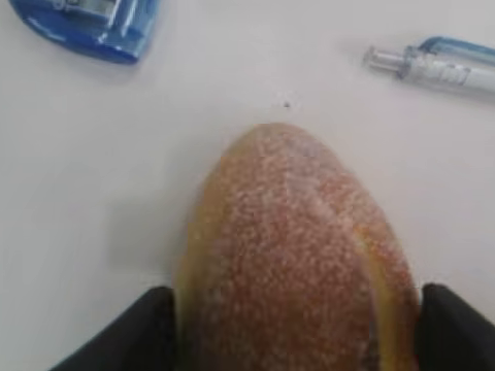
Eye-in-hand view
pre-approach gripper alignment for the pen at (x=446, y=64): Right: 0.05 metres and up: 0.05 metres
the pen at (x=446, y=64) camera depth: 0.15 metres
